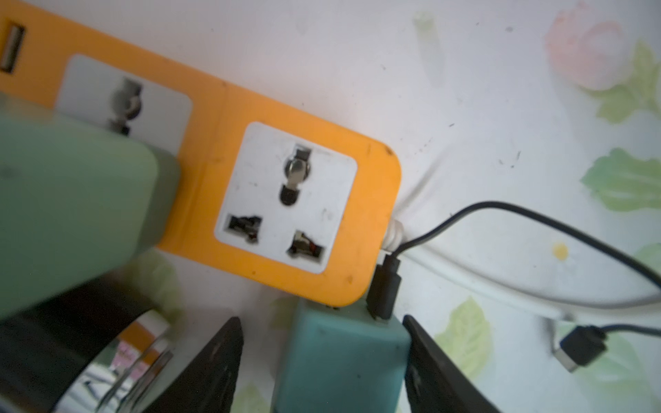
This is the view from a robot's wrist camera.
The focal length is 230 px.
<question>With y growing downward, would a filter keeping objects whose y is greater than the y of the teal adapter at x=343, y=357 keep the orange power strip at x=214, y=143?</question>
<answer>no</answer>
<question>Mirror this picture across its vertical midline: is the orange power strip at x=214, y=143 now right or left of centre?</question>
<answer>right</answer>
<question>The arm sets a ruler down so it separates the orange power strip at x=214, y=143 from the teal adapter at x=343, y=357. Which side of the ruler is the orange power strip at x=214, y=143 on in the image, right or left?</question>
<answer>left</answer>
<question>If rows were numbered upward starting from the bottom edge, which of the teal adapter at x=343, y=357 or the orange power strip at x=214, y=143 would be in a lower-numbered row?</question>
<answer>the teal adapter</answer>
